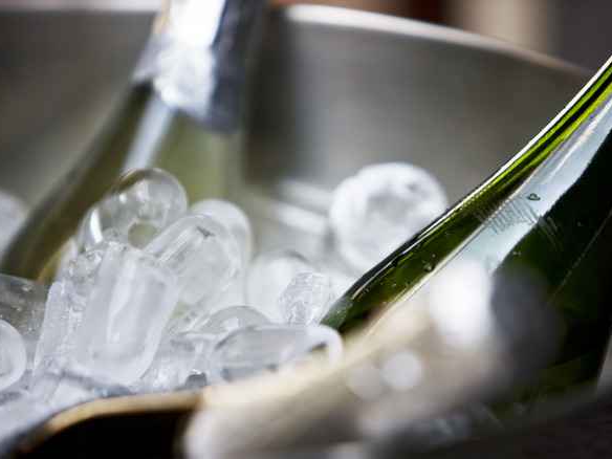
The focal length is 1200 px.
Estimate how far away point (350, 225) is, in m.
0.42
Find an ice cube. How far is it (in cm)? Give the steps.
Position in the image: (126, 313)
Edges: (106, 376), (146, 253)
Size in the image = sqrt((146 - 106)^2 + (376 - 253)^2) = 129 px
True size: about 3.2 cm
Depth = focal length * true size / size in the image = 1200 * 3.2 / 129 = 29.8 cm
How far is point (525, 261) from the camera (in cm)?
33.8
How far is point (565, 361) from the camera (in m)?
0.33
